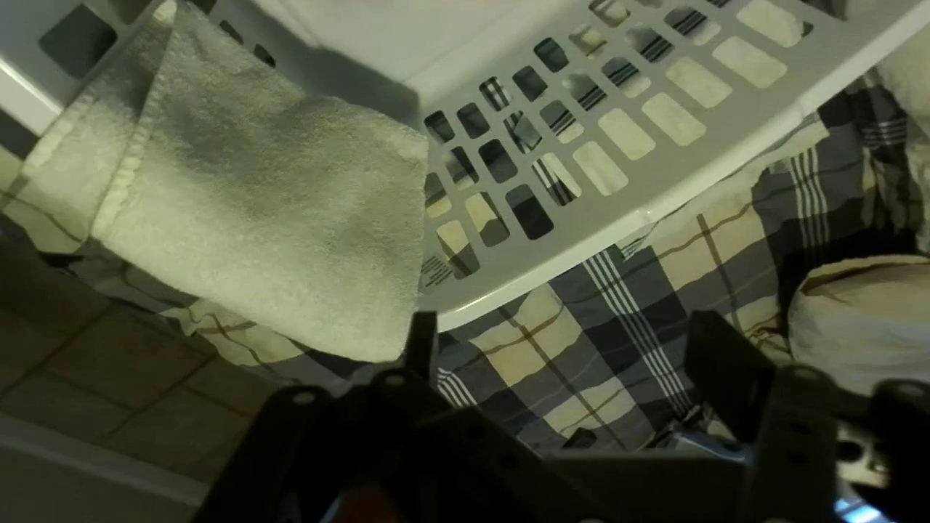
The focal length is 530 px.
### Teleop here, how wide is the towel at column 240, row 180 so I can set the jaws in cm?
About 22.0 cm

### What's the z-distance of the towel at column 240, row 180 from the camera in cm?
About 30.1 cm

